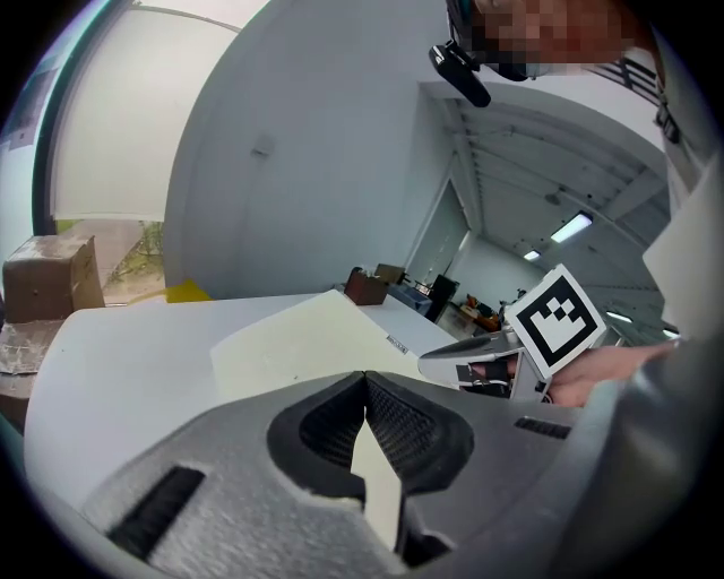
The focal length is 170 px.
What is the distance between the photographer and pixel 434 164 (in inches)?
60.61

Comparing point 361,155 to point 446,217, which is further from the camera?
point 446,217

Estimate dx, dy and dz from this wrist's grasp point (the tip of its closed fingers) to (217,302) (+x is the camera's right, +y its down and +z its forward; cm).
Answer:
(-38.0, -1.8, 25.0)

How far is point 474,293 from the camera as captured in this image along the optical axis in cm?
429.5

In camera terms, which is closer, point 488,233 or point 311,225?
point 311,225

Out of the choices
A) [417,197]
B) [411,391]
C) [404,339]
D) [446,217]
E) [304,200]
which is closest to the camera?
[411,391]

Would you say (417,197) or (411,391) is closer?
(411,391)

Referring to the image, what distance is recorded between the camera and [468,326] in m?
3.746

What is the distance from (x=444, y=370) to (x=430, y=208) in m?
2.226

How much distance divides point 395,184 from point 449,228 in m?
2.281

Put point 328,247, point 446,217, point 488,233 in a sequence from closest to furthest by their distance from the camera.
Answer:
point 328,247, point 446,217, point 488,233

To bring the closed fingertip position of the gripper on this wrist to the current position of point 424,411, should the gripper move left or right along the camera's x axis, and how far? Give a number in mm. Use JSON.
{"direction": "right", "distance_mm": 19}

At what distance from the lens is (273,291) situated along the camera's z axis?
1052mm

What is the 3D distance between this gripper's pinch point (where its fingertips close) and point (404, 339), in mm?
472

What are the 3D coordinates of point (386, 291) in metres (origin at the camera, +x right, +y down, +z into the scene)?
(0.099, 0.010, 0.712)

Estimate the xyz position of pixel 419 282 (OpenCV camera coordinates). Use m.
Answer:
(1.031, -0.124, 3.027)

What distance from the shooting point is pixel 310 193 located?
2.929 feet

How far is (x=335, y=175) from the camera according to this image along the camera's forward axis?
3.049 feet

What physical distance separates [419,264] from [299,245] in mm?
2223

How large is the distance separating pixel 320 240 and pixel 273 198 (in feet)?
1.381

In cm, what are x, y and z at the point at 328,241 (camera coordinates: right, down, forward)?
(-24.3, -33.9, 117.4)

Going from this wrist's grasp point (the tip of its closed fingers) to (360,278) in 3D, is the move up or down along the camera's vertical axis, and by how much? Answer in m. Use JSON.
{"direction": "up", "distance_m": 0.092}

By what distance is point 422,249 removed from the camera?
2.575 meters

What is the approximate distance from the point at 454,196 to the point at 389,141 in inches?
81.24

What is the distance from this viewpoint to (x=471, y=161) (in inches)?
71.85

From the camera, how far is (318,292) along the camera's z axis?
1363 millimetres

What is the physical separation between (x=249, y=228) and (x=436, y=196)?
6.784 ft
